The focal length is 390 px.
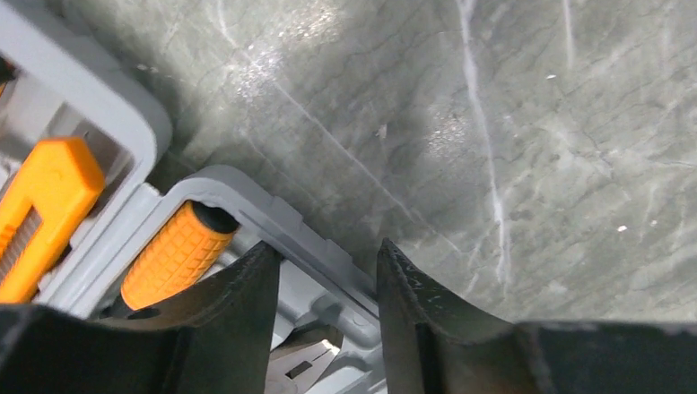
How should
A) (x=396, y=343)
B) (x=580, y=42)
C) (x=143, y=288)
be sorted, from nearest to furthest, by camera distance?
(x=396, y=343) → (x=580, y=42) → (x=143, y=288)

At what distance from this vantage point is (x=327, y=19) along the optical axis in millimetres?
118

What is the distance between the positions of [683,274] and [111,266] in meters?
0.220

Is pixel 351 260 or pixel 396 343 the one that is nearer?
pixel 396 343

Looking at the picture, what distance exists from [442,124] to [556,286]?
87 millimetres

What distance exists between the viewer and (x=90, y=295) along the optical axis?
0.143m

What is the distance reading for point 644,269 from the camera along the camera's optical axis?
0.154m

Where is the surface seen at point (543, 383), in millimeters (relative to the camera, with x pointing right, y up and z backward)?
(15, -15, -30)

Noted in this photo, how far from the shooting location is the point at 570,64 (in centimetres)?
12.1

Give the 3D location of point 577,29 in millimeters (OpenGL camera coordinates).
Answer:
(69, 50, -116)

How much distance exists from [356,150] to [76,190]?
9.3 centimetres

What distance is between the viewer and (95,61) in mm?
114

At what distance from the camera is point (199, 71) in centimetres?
12.8

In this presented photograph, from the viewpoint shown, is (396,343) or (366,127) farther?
(366,127)

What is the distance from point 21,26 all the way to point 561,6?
153 millimetres

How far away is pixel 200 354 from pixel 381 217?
0.098m

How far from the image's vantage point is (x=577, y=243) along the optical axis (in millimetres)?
150

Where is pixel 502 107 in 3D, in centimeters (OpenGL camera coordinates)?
(5.1, 3.0, -12.8)

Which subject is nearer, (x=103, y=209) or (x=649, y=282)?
(x=103, y=209)

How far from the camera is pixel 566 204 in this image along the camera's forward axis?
14.3cm

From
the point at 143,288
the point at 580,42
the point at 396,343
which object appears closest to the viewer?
the point at 396,343

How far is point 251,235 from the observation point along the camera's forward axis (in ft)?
0.466

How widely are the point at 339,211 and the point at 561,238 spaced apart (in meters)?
0.087
